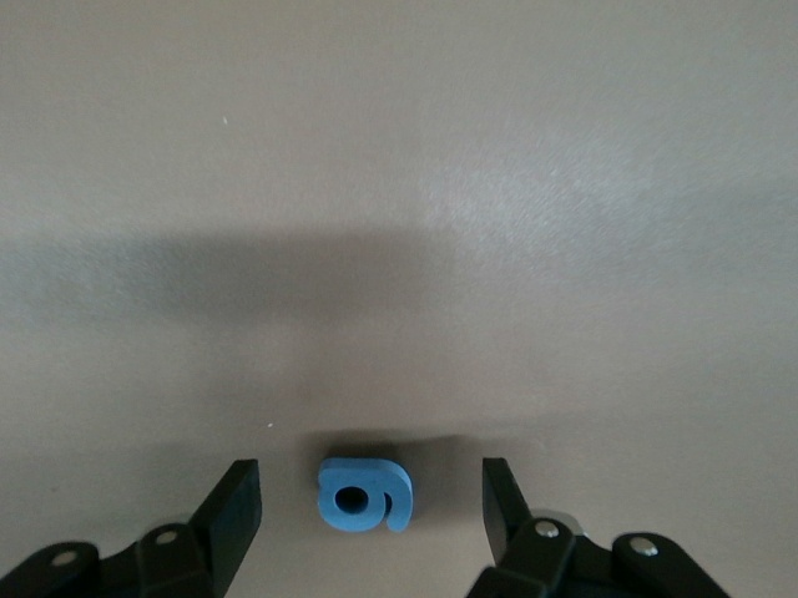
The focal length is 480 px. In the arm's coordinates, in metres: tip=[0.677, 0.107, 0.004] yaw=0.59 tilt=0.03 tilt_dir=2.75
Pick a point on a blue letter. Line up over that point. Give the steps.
Blue letter: pixel (363, 495)
Where the gripper would land: (370, 476)
Gap right in the picture ≈ -0.002 m
Gap up in the picture ≈ -0.007 m
Picture right, in the arm's axes = (cos(yaw), sin(yaw)) = (cos(0.59), sin(0.59)) = (0.831, 0.556)
Picture up, in the arm's axes = (-sin(yaw), cos(yaw)) = (-0.556, 0.831)
Move = gap right · picture right + gap up · picture up = -0.002 · (0.831, 0.556) + (-0.007) · (-0.556, 0.831) = (0.002, -0.007) m
Target = tip + move = (0.677, 0.107) + (0.002, -0.007) = (0.679, 0.100) m
Distance to move = √(0.002² + (-0.007)²) = 0.007 m
Already lined up (within 0.02 m)? 0.007 < 0.02, so yes
